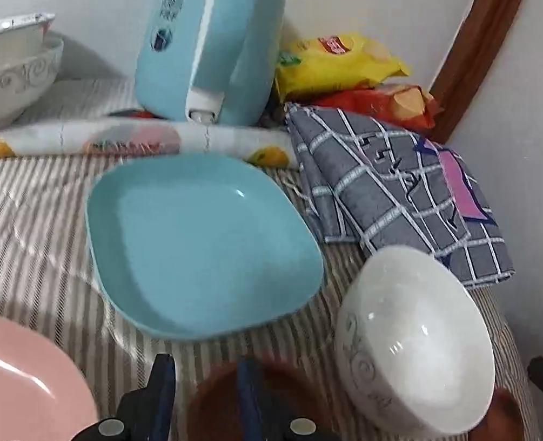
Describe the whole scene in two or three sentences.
A light blue plate with rounded corners lies in the middle, with a tilted white bowl to its right and parts of pink and brown dishes along the bottom edge. Behind them are a blue jug, yellow and red packets, a folded grey checked cloth and some stacked white bowls. Dark gripper fingers show at the bottom of the view.
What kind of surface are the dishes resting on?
A striped, cloth-like covering
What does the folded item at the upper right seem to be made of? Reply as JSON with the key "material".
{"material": "fabric"}
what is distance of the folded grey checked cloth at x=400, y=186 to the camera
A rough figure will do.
Along the camera's viewing axis, the folded grey checked cloth at x=400, y=186 is 31 centimeters out.
